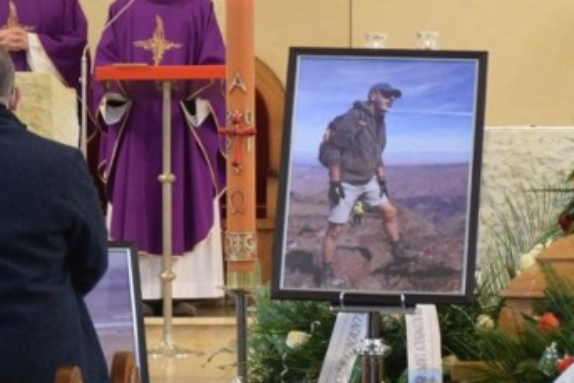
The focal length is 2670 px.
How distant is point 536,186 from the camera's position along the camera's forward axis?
29.7 ft

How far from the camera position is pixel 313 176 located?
596cm

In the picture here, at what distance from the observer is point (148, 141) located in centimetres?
1390

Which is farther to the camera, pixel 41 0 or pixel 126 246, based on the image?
pixel 41 0

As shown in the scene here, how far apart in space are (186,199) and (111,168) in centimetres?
43

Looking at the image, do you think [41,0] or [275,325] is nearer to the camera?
[275,325]

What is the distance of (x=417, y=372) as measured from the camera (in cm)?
641

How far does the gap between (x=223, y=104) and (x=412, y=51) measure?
7.46 meters

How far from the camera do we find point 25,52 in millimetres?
13807

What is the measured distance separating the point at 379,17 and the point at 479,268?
786 centimetres

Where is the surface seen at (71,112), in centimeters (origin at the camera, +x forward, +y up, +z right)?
(1129, 33, -91)

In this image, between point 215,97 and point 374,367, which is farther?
point 215,97

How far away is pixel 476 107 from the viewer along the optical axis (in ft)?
19.6

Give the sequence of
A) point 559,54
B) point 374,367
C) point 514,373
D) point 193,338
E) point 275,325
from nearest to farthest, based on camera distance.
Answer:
1. point 514,373
2. point 374,367
3. point 275,325
4. point 193,338
5. point 559,54

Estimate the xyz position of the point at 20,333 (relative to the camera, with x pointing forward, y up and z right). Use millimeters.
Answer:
(6424, -342, -640)

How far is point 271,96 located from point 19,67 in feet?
6.88

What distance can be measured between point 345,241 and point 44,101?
16.0 ft

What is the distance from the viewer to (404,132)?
5.99 metres

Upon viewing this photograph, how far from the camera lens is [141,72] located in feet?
37.6

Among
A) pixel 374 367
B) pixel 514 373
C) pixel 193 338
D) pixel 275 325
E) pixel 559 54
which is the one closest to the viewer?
pixel 514 373

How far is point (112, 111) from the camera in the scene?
1379 cm

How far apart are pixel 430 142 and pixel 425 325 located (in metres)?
0.77

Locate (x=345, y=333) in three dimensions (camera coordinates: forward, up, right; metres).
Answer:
(6.83, -0.36, 0.15)
